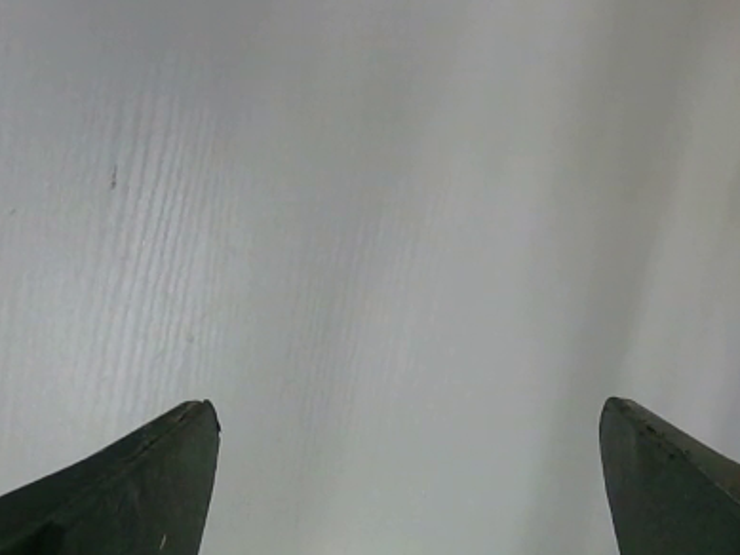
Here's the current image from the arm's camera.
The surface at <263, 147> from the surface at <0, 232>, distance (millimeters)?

95

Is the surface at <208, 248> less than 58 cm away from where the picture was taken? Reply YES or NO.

YES

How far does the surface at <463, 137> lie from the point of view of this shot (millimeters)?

339

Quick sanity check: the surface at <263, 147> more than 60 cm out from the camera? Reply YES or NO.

NO

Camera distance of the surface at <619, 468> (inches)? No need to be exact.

5

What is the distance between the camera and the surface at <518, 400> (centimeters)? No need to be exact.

42

